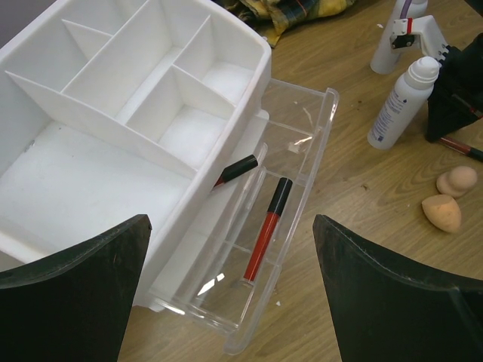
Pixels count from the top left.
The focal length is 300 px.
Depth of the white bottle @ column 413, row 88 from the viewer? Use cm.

approximately 36 centimetres

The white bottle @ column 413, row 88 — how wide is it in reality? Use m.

approximately 0.04 metres

